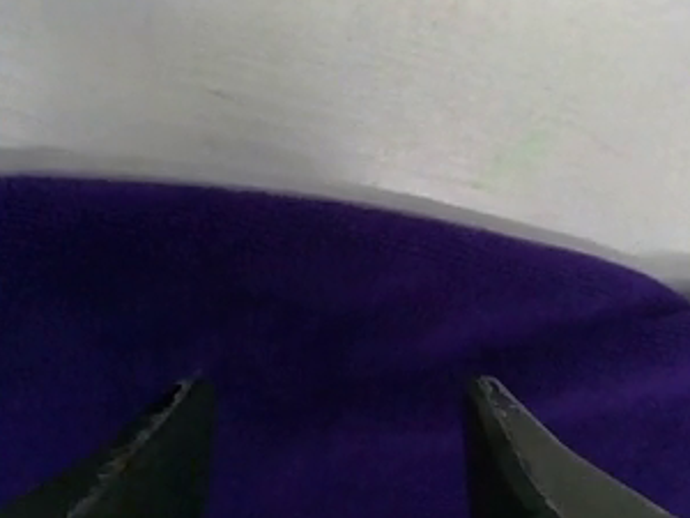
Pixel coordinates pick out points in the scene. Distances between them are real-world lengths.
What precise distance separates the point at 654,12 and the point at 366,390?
0.098m

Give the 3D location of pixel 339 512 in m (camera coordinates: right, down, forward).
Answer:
(-0.001, 0.057, 0.202)

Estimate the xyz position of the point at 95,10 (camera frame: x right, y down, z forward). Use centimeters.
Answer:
(-4.2, -4.2, 15.4)

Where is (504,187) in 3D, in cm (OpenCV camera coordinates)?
(3.3, -1.5, 18.3)

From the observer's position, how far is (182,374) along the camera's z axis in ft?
0.594

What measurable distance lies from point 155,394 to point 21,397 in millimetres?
25

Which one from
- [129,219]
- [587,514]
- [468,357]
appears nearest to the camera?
[587,514]

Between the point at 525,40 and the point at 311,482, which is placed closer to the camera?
the point at 525,40

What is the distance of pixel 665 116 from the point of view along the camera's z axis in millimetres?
186

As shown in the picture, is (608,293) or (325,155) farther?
(608,293)

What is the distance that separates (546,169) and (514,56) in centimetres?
2.5

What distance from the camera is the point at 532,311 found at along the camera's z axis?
0.192m

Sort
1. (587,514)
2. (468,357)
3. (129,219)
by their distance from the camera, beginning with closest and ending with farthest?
(587,514) → (129,219) → (468,357)

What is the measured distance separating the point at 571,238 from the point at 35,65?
111 mm

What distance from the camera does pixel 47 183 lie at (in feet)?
0.531

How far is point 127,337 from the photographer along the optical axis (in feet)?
0.577

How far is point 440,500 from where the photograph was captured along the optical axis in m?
0.206

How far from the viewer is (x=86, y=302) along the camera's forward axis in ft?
0.562

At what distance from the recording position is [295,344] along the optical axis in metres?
0.184

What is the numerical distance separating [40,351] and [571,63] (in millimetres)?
118

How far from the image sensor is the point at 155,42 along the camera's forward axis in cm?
15.8

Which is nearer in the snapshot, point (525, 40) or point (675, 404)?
point (525, 40)
